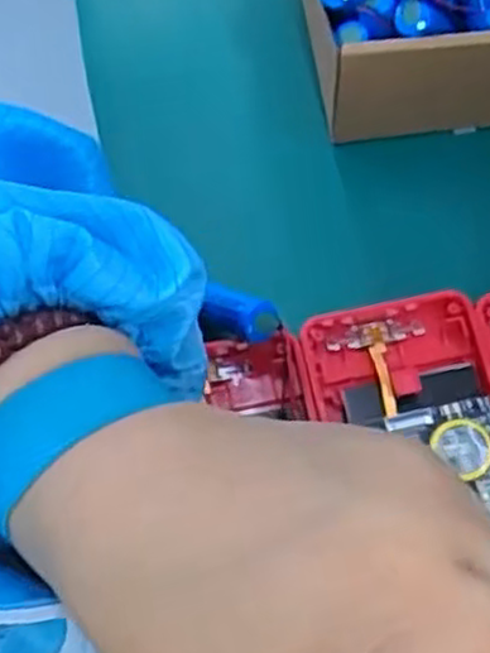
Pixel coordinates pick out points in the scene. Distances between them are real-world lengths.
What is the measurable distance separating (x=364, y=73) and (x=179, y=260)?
135mm

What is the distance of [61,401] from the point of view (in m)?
0.218

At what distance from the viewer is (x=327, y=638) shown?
159 millimetres

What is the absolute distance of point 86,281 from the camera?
227 millimetres

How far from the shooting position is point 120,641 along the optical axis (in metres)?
0.184

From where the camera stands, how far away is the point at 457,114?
1.191 feet

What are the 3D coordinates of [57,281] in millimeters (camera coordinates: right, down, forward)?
(-46, -11, 228)

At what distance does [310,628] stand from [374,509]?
0.024m

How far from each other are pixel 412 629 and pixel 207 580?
0.038 metres

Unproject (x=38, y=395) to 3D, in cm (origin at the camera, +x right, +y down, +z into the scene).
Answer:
(-4.8, 1.6, 21.3)

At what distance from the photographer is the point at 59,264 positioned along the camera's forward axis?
0.740 ft

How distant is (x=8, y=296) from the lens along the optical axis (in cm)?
21.8

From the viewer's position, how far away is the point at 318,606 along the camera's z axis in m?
0.159

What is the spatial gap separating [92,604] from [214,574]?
36mm

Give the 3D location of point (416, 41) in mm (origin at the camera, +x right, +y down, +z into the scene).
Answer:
(62, -103, 324)

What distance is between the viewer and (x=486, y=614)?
0.515ft

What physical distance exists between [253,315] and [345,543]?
0.484 ft
